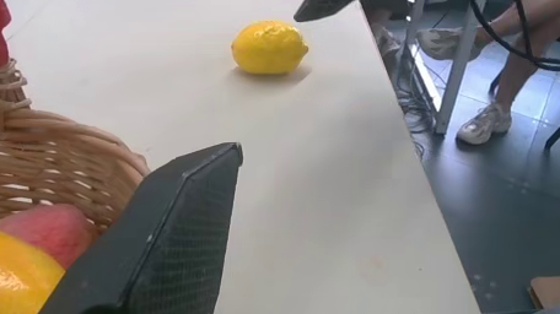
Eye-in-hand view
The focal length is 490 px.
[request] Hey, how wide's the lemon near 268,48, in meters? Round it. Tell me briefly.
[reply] A gripper closing on the lemon near 268,48 needs an opening of about 0.07 m.
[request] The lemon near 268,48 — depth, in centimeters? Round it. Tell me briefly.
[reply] The camera sees the lemon near 268,48 at a depth of 47 cm.
